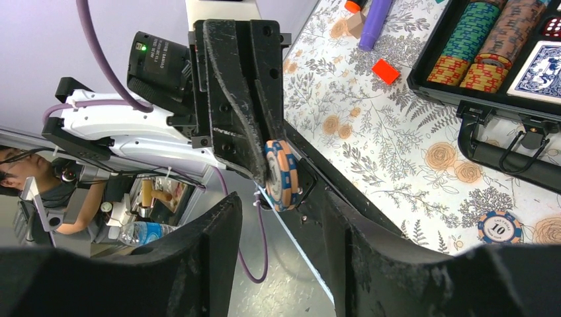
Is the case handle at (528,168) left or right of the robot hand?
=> Relative to my fingers, the case handle at (528,168) is on my right.
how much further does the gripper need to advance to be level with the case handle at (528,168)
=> Along the tool axis, the case handle at (528,168) sits beyond the tool tip by 10.4 centimeters.
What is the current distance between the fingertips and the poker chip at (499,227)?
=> Right now, the poker chip at (499,227) is 30.2 centimeters from the gripper tips.
